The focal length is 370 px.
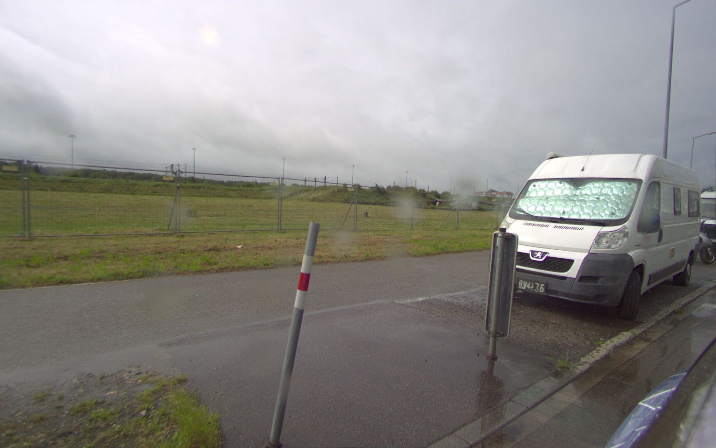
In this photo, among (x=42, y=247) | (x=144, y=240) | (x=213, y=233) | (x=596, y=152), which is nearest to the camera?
(x=596, y=152)

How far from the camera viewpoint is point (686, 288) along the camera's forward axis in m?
7.37

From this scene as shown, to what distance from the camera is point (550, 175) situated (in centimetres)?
658

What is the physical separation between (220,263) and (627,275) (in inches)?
258

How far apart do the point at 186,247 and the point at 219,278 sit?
8.90 ft

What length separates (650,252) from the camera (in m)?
5.32

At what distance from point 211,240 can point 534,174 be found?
7.76 meters

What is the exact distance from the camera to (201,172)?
1177 centimetres

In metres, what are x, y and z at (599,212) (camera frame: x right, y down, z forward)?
(3.62, -0.10, 5.45)

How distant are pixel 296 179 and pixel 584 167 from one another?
973cm

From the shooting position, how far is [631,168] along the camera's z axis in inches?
226

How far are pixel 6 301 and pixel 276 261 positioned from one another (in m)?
4.03

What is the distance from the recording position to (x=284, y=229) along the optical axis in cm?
1392

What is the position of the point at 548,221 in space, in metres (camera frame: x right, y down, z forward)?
(3.04, 0.03, 5.77)

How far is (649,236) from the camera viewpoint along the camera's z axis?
5.36 metres

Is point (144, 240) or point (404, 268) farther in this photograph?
point (144, 240)

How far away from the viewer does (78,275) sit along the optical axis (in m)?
5.65

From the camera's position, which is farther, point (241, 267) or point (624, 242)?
point (241, 267)

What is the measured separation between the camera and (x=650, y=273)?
5.49m

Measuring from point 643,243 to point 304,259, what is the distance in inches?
230

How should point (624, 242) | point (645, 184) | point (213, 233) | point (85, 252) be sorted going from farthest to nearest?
point (213, 233), point (85, 252), point (645, 184), point (624, 242)

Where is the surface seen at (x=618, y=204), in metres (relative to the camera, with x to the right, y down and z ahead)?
(3.94, -0.22, 5.49)

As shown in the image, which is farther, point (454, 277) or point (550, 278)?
point (454, 277)
